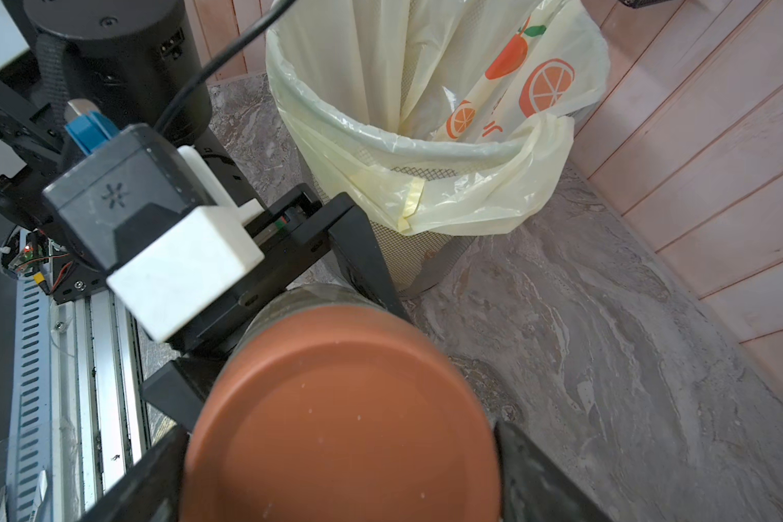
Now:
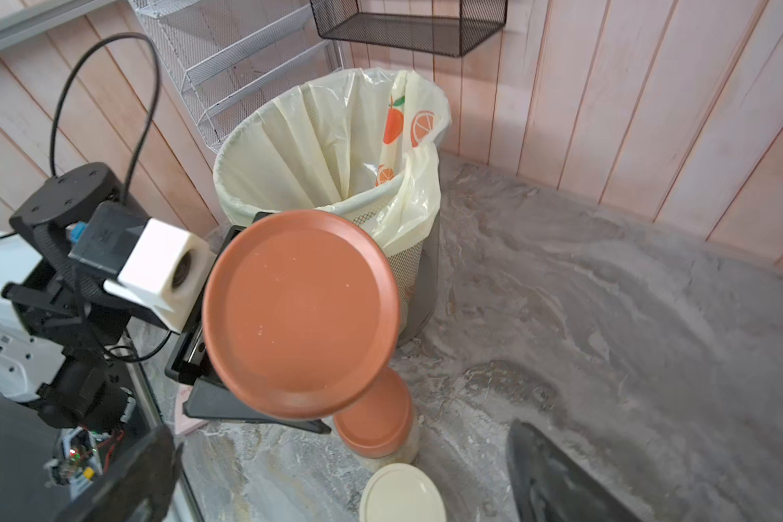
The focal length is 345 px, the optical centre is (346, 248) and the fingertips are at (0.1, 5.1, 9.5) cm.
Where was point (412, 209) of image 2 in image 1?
[508, 195]
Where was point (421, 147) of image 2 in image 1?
[556, 117]
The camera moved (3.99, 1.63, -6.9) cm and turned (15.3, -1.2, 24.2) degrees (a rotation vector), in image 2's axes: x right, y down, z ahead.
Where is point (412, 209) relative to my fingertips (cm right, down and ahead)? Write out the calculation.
Match in image 1: (508, 195)
Lens distortion: small
With the camera's turn undone = (508, 195) rotated by (-15.3, 1.2, -24.2) degrees = (495, 223)
Disparity in x = 495 − 412 = 83 px
Pixels from centre = 495 − 346 = 149 px
Depth = (focal length × move right − pixels from centre × move ahead) ÷ disparity = (345 × 3.99 − 149 × (-6.9)) ÷ 83 = (1376.55 − (-1028.1)) ÷ 83 = 2404.65 ÷ 83 = 29.0 cm
Right of the camera ≈ 5.6 cm
Down from the camera ≈ -3.1 cm
From the fingertips = (right, down, depth) − fingertips = (5.6, -3.1, 29.0) − (0.1, 5.1, 9.5) = (5.5, -8.2, 19.5) cm
Would the fingertips close on that exact spot? no
